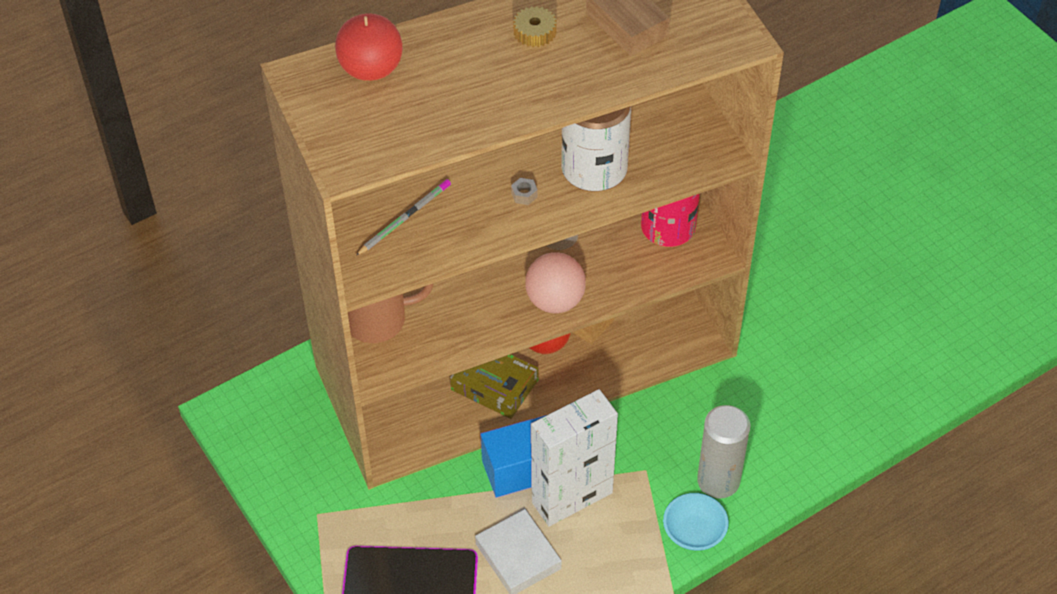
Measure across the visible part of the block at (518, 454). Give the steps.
Physical size ≈ 8.1 cm
Edges: (510, 425), (528, 487)
Size in the image = √((528 - 510)² + (487 - 425)²) = 65 px
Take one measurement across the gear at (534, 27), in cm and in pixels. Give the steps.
Physical size ≈ 4.4 cm
Edges: (514, 27), (556, 27)
Size in the image = 556 - 514 = 42 px
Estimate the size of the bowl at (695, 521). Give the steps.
Physical size ≈ 7.6 cm
Edges: (664, 521), (727, 521)
Size in the image = 727 - 664 = 63 px
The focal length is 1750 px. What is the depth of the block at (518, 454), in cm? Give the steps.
Distance from the camera = focal length × physical size / size in the image = 1750 × 8.1 / 65 = 218.1 cm
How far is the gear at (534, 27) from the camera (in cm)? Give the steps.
Distance from the camera = focal length × physical size / size in the image = 1750 × 4.4 / 42 = 183.3 cm
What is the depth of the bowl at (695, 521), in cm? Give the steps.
Distance from the camera = focal length × physical size / size in the image = 1750 × 7.6 / 63 = 211.1 cm
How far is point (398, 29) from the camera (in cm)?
184.8
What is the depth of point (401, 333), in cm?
205.8
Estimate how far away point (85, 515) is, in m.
3.17
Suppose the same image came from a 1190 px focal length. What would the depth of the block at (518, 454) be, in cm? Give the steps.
Distance from the camera = focal length × physical size / size in the image = 1190 × 8.1 / 65 = 148.3 cm
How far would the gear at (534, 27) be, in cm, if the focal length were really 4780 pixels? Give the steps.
Distance from the camera = focal length × physical size / size in the image = 4780 × 4.4 / 42 = 500.8 cm
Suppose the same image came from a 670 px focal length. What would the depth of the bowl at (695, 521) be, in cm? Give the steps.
Distance from the camera = focal length × physical size / size in the image = 670 × 7.6 / 63 = 80.8 cm
